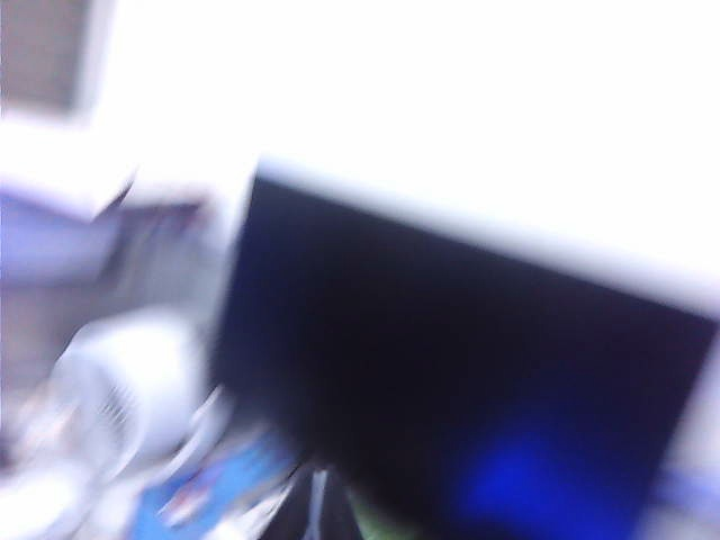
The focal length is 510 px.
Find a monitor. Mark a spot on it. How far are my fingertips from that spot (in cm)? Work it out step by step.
Where the fingertips would meet: pixel (318, 467), depth ≈ 9.6 cm
Monitor: pixel (451, 384), depth ≈ 50.2 cm
Ahead = object depth − fingertip depth = 50.2 − 9.6 = 40.6 cm
Right of the fingertips ≈ 9.3 cm
Down from the fingertips ≈ 7.6 cm
Straight-line distance = √(ahead² + right² + down²) = √(40.6² + 9.3² + 7.6²) = 42.3 cm
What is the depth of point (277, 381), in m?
0.628
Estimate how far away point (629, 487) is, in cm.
42.5
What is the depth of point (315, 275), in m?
0.584
